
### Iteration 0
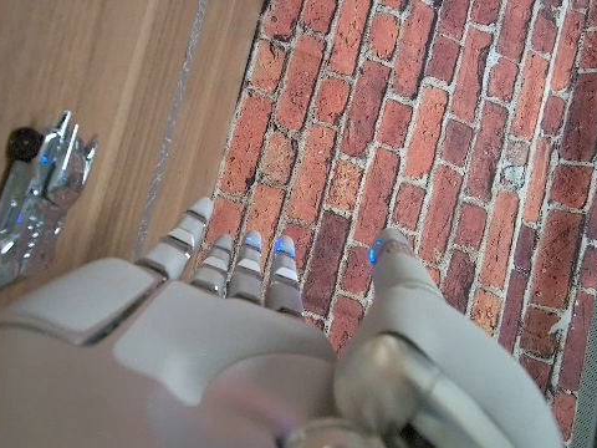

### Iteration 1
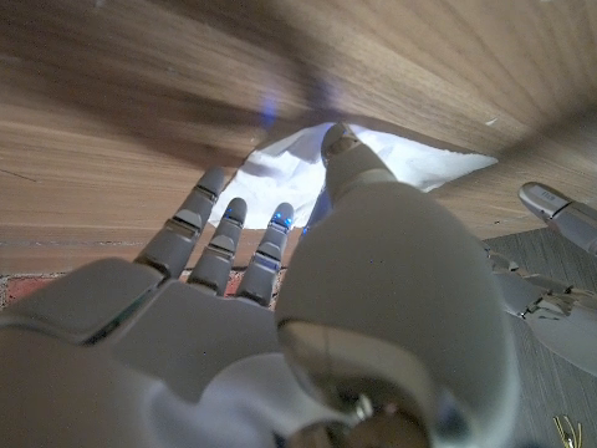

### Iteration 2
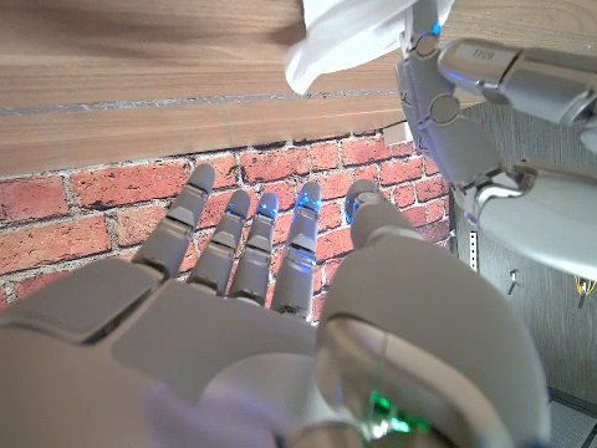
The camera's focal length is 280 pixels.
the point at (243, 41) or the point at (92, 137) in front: The point at (243, 41)
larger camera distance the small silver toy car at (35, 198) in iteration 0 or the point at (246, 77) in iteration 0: The point at (246, 77) in iteration 0
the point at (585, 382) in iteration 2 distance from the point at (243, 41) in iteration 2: 242.0 cm
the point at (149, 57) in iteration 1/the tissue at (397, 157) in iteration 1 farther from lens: The tissue at (397, 157) in iteration 1
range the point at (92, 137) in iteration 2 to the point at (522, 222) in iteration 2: 38.5 cm
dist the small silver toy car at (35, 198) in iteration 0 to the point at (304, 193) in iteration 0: 45.2 cm
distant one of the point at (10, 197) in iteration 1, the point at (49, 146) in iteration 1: The point at (10, 197) in iteration 1
